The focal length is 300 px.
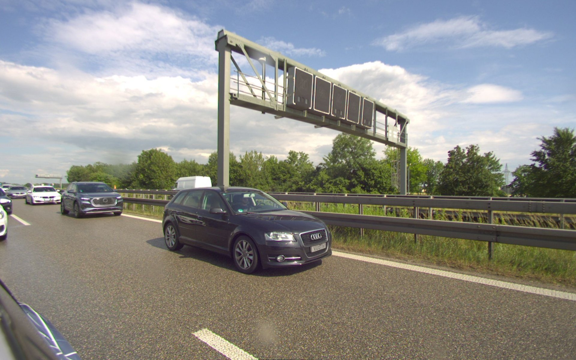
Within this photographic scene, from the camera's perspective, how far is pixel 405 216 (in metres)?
7.20

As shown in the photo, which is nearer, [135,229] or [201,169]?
[135,229]

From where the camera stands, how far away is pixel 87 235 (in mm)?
8839

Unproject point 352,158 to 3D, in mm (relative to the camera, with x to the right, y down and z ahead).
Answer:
(9389, -2741, 40564)

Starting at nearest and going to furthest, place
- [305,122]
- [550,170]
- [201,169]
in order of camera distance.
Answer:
[305,122], [550,170], [201,169]

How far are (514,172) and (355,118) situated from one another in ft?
222

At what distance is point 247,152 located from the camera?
172 ft

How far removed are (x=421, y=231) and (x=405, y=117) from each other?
23871 mm

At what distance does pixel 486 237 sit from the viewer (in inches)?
205

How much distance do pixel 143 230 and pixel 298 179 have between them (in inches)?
1346

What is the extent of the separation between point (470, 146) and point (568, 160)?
10928 millimetres

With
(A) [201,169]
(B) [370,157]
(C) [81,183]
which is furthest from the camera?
(A) [201,169]

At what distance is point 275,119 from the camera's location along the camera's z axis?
16.8 m

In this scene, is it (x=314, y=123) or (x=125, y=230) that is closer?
(x=125, y=230)

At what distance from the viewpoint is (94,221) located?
12.3 metres

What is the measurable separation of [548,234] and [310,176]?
37.5m

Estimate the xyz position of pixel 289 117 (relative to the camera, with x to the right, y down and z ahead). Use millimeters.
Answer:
(335, -3309, 16549)

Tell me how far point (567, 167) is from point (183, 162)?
60.6 metres

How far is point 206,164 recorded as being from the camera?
2559 inches

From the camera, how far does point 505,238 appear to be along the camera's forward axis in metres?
5.01

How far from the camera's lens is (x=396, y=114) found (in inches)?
1008

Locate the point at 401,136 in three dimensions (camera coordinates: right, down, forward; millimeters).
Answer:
(10955, -3858, 27725)
